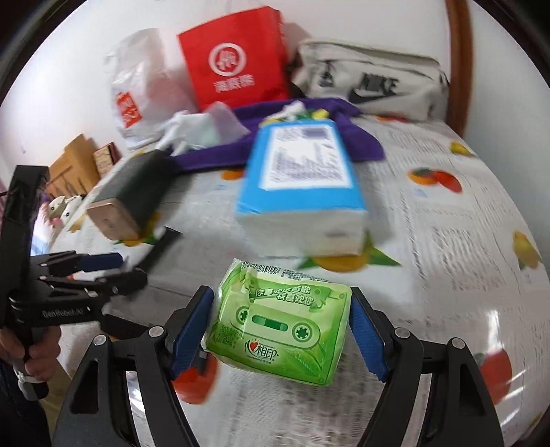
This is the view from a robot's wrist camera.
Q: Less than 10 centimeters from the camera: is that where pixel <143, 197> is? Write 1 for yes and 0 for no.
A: 0
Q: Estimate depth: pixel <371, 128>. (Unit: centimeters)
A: about 33.6 centimeters
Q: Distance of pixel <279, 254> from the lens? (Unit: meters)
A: about 0.175 meters
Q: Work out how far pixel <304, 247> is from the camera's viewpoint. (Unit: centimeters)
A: about 16.4 centimeters
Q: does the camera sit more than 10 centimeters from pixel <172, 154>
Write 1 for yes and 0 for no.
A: 1
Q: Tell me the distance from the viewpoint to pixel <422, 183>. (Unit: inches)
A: about 8.5 inches
